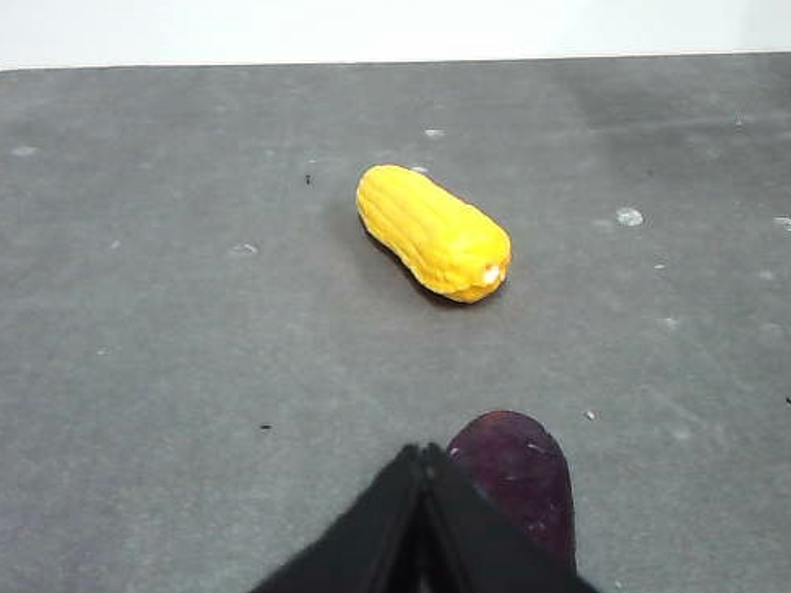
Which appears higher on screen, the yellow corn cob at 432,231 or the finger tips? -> The yellow corn cob at 432,231
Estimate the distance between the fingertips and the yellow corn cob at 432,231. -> Around 25 cm
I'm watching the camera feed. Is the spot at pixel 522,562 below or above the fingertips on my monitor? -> Below
